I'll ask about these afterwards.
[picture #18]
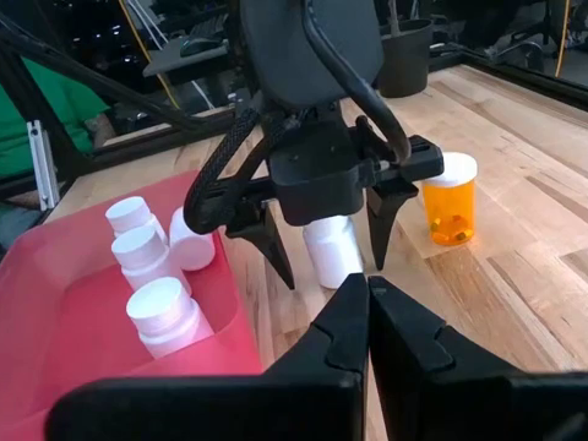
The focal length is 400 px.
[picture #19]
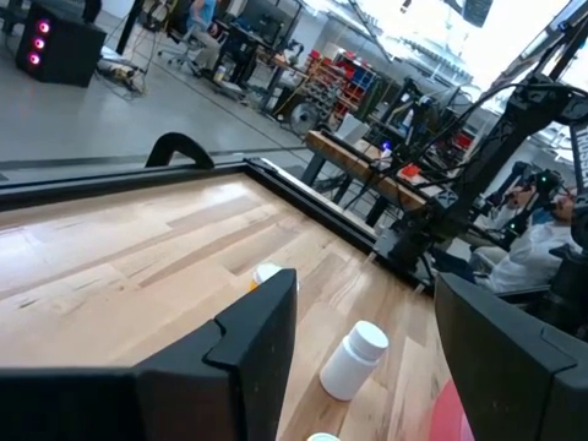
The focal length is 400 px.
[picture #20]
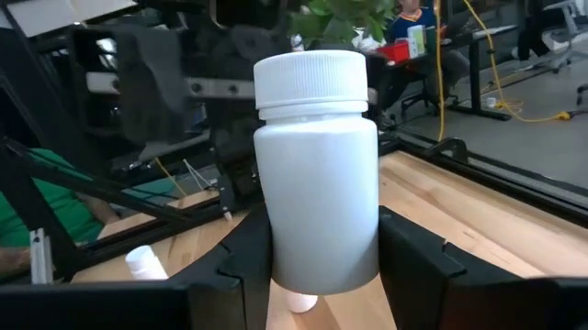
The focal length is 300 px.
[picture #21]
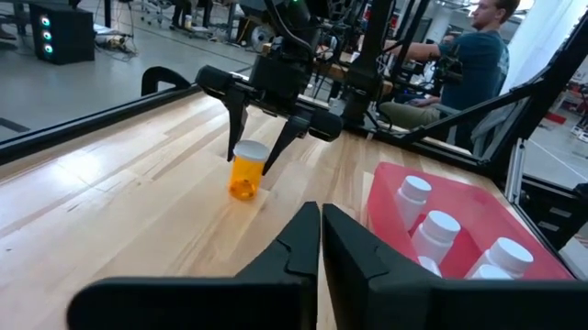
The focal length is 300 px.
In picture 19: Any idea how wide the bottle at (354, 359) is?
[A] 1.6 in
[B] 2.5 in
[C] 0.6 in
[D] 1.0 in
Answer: A
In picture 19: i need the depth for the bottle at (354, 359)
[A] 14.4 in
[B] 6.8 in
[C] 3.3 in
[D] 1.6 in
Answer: A
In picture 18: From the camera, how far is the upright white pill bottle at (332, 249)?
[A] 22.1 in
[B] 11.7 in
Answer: B
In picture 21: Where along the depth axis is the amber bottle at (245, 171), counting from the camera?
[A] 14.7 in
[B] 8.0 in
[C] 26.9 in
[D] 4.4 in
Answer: A
